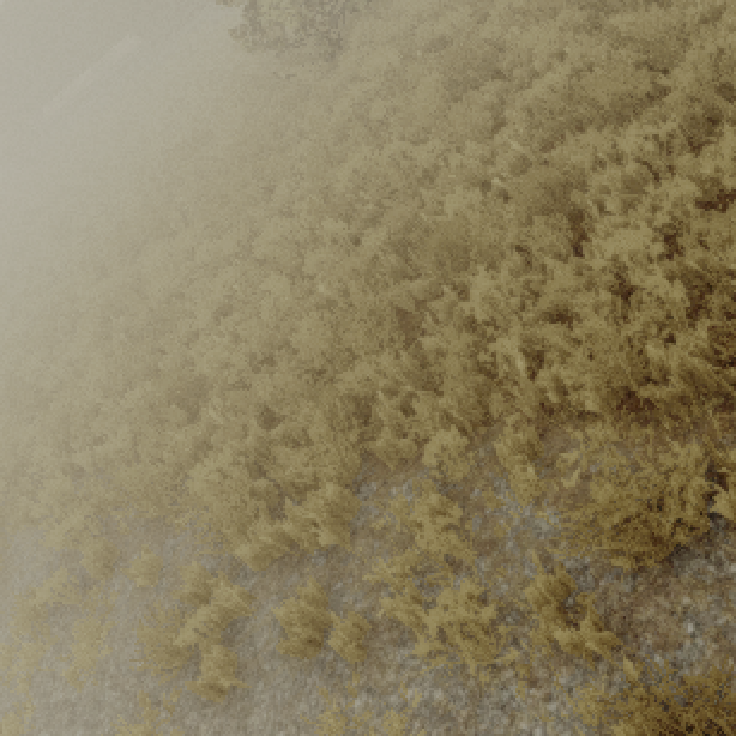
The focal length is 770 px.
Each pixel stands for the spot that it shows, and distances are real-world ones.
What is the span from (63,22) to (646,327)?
27923 mm

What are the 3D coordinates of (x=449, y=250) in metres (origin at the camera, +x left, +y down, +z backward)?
(-0.75, -1.15, -7.18)

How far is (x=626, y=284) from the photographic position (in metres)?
6.00

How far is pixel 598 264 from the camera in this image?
5866mm

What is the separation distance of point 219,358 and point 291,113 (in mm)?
5827

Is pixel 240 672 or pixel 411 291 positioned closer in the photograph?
pixel 240 672

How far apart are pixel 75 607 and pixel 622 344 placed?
248 inches

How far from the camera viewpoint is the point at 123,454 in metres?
9.64

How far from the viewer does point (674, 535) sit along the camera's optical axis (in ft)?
14.4

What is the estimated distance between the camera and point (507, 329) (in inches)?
261

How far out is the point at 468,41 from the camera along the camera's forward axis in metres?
9.22

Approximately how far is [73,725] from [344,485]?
333 centimetres

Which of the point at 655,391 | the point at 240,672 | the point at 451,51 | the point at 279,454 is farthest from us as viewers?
the point at 451,51

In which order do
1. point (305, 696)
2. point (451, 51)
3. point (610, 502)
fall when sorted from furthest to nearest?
1. point (451, 51)
2. point (305, 696)
3. point (610, 502)

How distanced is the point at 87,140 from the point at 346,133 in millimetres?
18852

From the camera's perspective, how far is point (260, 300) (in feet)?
31.9

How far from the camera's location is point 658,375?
5.27m

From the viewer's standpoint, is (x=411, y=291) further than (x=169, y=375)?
No

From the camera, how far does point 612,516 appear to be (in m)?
4.33

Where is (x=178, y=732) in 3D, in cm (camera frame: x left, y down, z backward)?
(146, 265, -641)

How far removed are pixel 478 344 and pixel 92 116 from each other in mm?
25196

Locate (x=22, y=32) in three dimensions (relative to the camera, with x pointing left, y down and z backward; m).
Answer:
(13.56, -13.09, -27.27)

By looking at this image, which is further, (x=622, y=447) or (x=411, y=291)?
(x=411, y=291)
